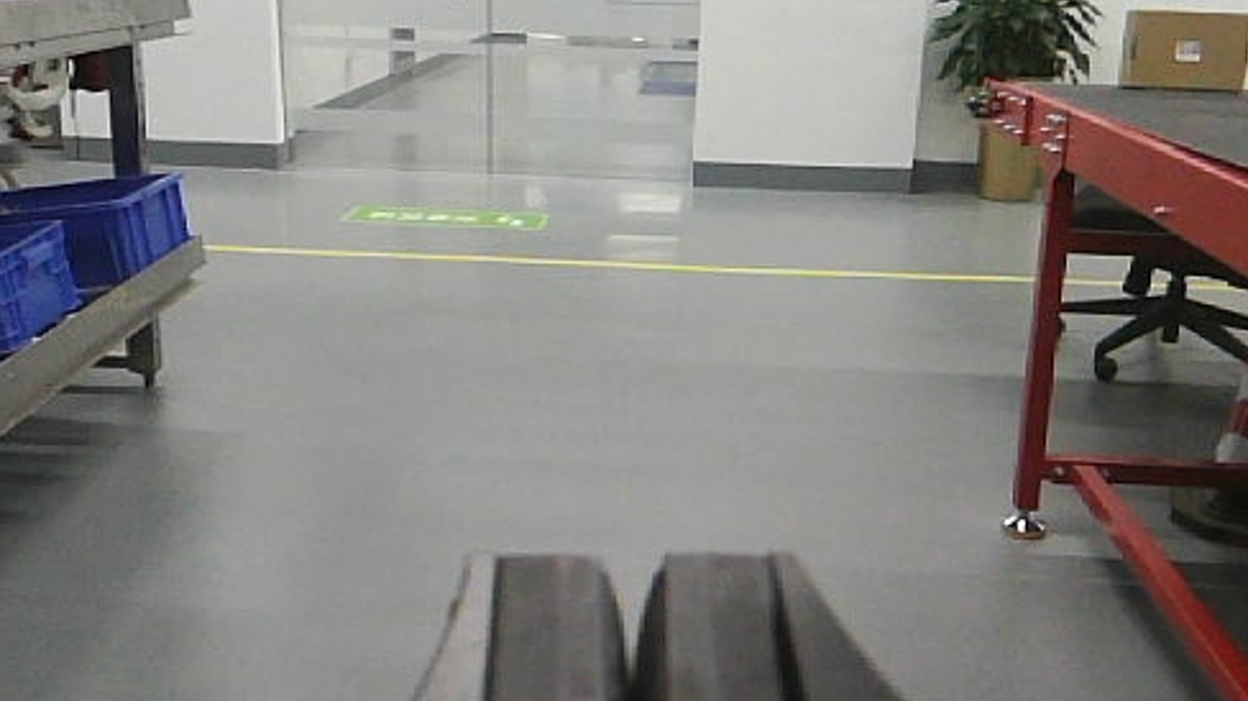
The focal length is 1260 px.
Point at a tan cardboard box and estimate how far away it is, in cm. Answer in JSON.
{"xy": [1190, 49], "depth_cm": 249.9}
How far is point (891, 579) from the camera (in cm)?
211.5
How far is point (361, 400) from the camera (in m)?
2.870
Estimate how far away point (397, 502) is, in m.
2.346
